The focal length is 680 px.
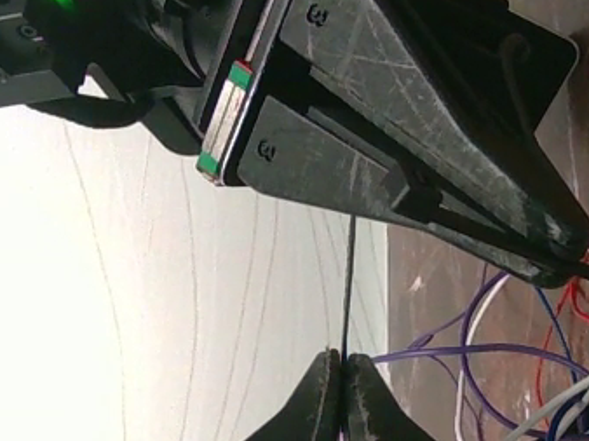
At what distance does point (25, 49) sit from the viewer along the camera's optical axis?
0.226 meters

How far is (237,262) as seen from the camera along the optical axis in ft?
2.354

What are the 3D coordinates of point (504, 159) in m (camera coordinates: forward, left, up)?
(0.128, -0.040, 0.011)

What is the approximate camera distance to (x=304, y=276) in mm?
716

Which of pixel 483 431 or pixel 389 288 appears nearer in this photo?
pixel 483 431

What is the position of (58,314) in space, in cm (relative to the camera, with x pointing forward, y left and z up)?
(69.8, 23.7, -9.6)

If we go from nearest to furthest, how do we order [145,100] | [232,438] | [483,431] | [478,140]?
[478,140] → [145,100] → [483,431] → [232,438]

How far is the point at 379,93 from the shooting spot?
0.143 meters

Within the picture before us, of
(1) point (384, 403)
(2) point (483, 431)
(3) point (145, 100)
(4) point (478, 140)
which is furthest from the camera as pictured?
(2) point (483, 431)

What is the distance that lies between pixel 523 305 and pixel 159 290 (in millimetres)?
477

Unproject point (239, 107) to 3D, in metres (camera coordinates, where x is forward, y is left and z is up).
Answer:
(0.170, 0.013, 0.027)

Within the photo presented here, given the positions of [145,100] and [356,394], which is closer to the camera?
[356,394]

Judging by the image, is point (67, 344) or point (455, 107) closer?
point (455, 107)

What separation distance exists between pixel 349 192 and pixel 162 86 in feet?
0.486

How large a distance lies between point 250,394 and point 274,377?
0.030m

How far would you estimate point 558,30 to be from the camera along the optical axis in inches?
10.65

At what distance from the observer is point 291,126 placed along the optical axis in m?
0.160

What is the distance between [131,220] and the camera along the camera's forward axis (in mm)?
723

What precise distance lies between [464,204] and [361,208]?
0.025m

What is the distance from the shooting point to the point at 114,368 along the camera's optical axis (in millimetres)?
688

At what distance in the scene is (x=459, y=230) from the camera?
13.0 cm

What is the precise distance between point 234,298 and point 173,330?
0.069 meters

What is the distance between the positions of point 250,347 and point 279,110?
22.08 inches
